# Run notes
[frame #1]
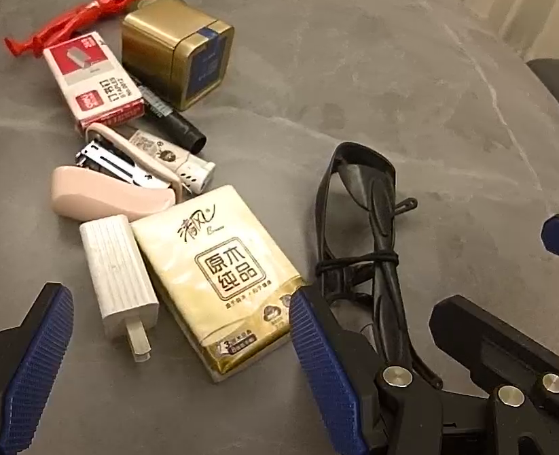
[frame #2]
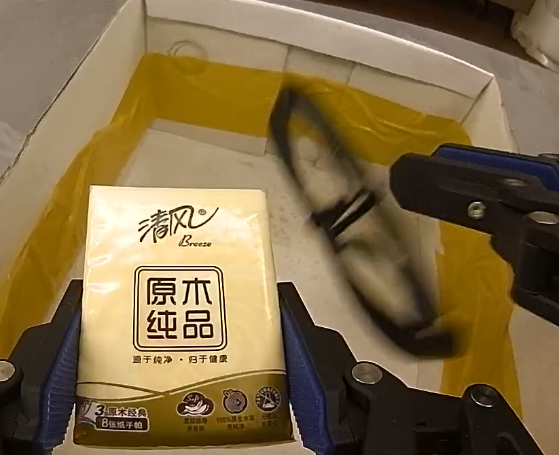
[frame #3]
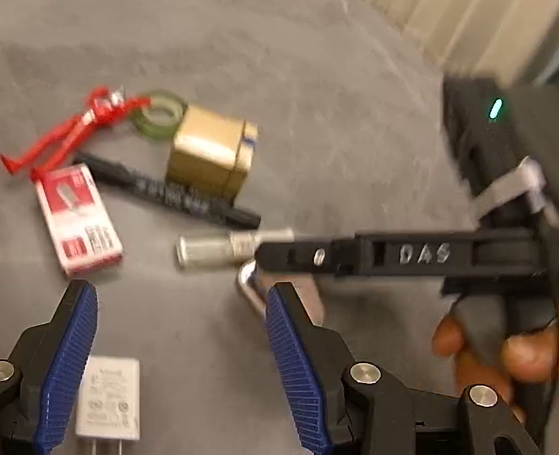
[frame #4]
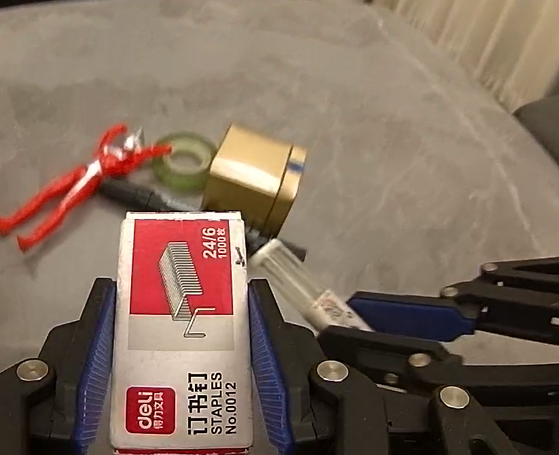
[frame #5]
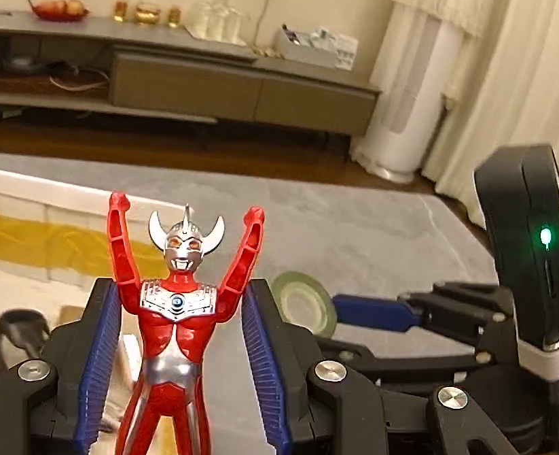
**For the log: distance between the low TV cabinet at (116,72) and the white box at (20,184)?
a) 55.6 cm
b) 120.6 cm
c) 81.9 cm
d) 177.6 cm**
b

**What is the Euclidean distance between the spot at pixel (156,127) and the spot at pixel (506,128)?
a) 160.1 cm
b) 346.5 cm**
a

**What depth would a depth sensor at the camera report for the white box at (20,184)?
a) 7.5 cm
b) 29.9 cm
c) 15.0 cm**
b

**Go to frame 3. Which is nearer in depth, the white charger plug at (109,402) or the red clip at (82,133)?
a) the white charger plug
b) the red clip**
a

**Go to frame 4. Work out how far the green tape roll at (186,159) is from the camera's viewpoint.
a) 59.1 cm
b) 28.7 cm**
b

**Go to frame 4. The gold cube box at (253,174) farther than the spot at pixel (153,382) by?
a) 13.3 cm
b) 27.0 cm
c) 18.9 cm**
a

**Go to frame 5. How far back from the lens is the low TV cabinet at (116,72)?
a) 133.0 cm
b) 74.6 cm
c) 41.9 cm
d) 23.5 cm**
a

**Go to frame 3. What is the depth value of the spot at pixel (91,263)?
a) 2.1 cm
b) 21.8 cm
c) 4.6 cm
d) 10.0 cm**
b

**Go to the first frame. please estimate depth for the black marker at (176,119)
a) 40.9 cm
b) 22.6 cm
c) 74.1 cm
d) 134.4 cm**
b

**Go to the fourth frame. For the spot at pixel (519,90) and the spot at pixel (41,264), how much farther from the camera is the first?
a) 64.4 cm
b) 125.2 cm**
b

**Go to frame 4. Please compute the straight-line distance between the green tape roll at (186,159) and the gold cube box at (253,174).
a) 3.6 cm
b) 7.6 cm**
b

